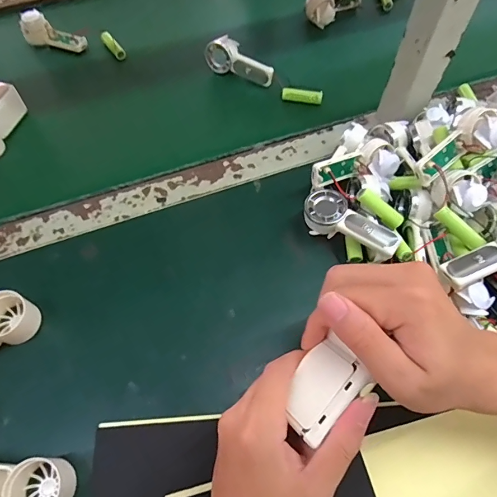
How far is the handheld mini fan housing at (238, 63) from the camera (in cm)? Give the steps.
Edge pixels: (208, 43), (268, 86)
True size ≈ 9.7 cm
Size in pixels = √((268 - 208)² + (86 - 43)²) = 74 px
Focal length ≈ 400 px
Distance from the camera = focal length · true size / size in pixels = 400 · 9.7 / 74 = 52.4 cm
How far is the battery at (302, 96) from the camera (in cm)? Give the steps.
Edge pixels: (281, 93), (322, 98)
True size ≈ 5.2 cm
Size in pixels = √((322 - 281)² + (98 - 93)²) = 41 px
Distance from the camera = focal length · true size / size in pixels = 400 · 5.2 / 41 = 50.7 cm
